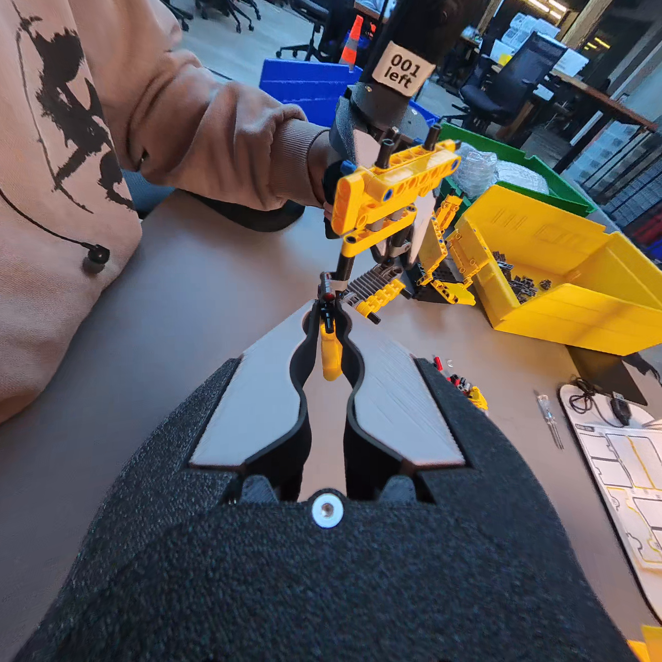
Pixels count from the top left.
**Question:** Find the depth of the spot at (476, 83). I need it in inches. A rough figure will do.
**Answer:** 128 inches.

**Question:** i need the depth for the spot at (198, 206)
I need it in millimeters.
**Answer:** 331 millimeters.

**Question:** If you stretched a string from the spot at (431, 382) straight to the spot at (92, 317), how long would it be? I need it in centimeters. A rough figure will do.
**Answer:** 26 centimeters.

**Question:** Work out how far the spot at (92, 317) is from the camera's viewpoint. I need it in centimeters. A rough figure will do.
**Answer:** 22 centimeters.

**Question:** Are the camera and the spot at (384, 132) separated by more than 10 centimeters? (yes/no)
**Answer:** Yes.

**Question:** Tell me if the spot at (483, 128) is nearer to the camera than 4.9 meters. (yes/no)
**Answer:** Yes.

